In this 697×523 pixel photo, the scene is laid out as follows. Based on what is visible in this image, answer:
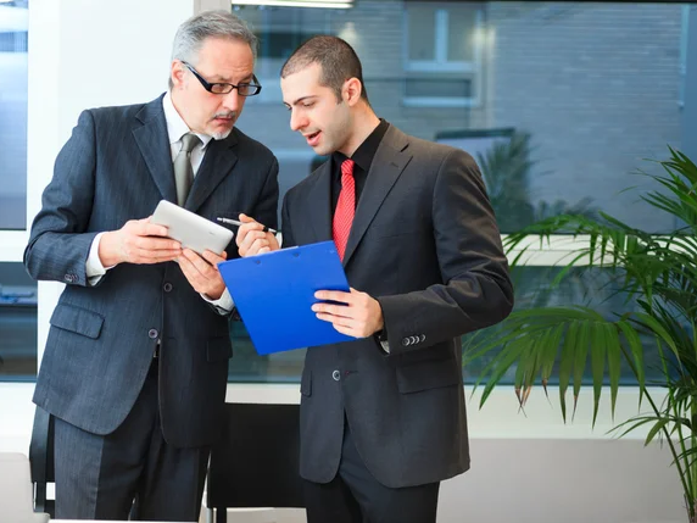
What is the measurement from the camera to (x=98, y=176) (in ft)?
8.07

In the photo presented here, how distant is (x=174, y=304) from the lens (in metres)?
2.48

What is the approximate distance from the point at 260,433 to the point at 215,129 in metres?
0.93

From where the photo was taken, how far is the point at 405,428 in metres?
2.30

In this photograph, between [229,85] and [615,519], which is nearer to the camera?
[229,85]

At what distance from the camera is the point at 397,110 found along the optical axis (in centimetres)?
426

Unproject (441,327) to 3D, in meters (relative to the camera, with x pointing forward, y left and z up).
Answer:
(2.21, -0.22, -0.15)

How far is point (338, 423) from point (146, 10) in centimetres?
195

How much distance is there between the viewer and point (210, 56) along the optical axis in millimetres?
2436

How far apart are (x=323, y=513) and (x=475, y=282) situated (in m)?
0.71

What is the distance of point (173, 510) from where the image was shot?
98.2 inches

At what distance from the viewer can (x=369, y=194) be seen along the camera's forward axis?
237cm

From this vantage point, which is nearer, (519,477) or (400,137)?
(400,137)

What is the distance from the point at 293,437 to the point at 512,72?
2.20 m

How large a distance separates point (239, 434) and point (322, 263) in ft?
3.26

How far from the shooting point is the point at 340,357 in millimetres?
2371

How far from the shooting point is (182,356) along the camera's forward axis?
2.48m

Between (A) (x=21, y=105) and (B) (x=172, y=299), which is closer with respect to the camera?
(B) (x=172, y=299)

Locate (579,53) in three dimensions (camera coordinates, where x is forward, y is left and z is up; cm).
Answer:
(429, -105, 95)

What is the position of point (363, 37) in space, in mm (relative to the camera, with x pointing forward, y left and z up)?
(4238, -68, 1007)

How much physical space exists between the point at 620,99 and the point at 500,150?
61 cm
